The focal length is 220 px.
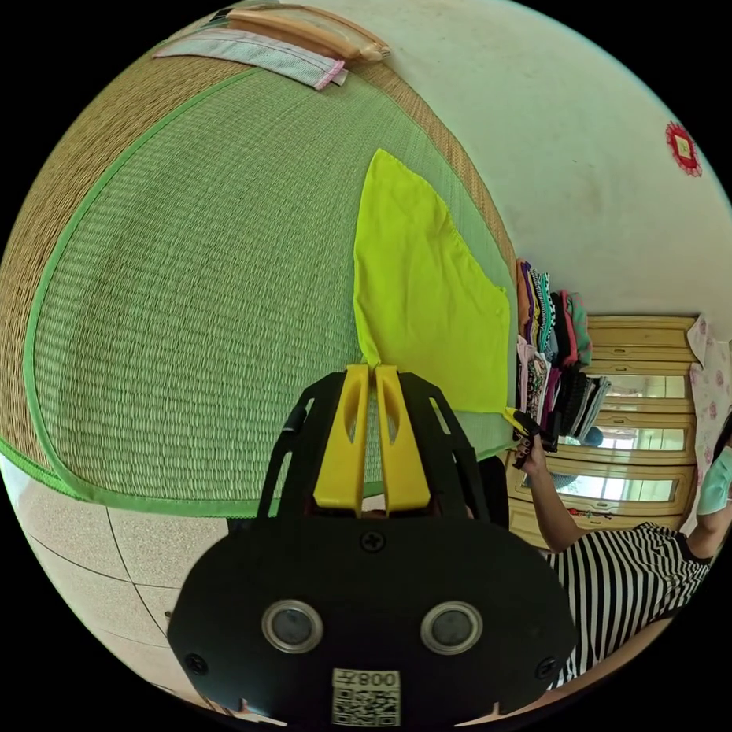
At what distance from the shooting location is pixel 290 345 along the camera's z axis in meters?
0.188

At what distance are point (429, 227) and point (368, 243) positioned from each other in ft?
0.498

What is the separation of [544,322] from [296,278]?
1.202 meters

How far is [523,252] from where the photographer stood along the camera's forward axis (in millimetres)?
1025

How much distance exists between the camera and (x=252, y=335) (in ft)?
0.543

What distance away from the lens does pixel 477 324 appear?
0.482 meters

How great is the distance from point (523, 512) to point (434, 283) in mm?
2087

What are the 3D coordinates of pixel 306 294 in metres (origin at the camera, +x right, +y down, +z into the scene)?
(-0.057, -0.068, 0.201)

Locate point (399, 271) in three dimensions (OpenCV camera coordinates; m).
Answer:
(0.045, -0.129, 0.284)

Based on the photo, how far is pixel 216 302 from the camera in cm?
14.5

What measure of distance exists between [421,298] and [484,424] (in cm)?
43.0

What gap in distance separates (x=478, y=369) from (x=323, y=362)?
41.7cm

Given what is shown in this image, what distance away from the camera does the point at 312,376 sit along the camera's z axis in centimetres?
20.2

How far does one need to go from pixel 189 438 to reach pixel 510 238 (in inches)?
58.32

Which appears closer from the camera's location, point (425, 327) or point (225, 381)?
point (225, 381)

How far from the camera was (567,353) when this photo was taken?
3.589 feet

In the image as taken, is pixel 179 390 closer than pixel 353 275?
Yes

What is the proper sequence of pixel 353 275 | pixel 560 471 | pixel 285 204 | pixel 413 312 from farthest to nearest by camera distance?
pixel 560 471
pixel 413 312
pixel 353 275
pixel 285 204

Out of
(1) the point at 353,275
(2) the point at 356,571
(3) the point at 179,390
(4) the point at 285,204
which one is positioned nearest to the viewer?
(2) the point at 356,571

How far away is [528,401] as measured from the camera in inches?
34.75

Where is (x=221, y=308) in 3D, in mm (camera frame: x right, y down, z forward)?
(-112, -45, 148)

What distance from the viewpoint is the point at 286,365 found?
18.6 centimetres
